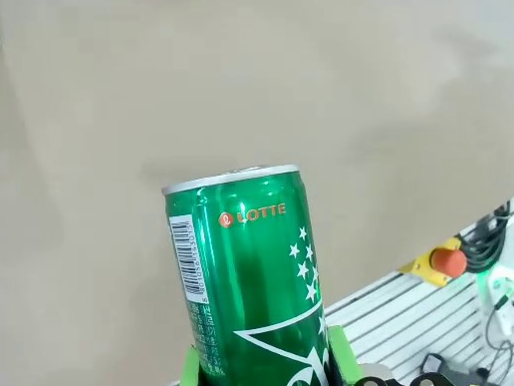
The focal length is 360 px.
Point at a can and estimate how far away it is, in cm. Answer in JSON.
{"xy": [253, 319], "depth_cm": 10.9}
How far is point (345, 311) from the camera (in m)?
0.503
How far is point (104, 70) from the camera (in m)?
0.288
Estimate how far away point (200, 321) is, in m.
0.115
